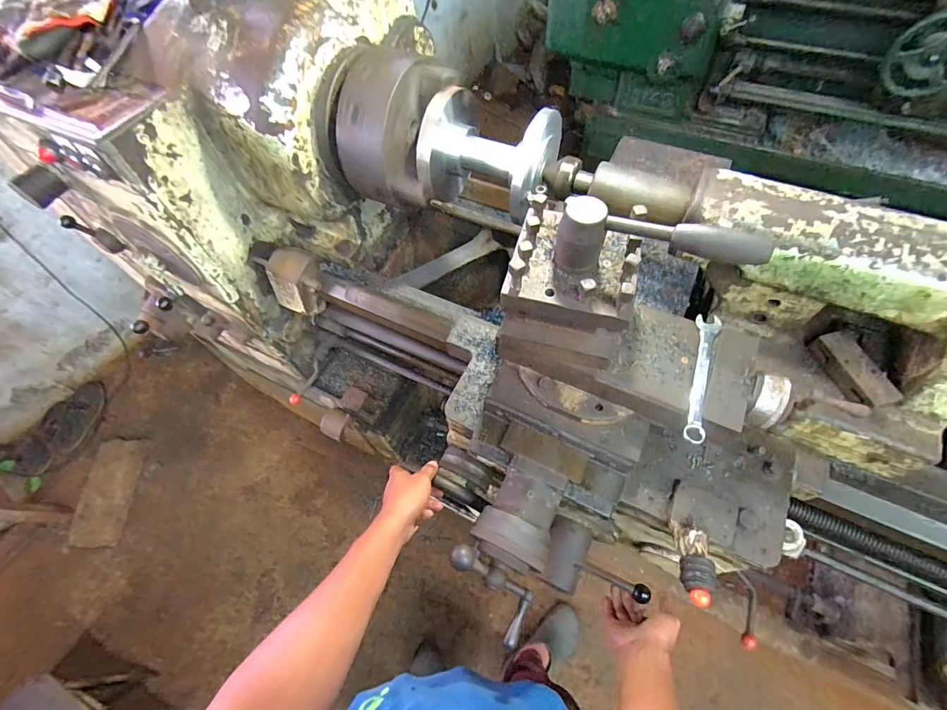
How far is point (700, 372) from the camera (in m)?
0.503
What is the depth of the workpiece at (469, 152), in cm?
62.0
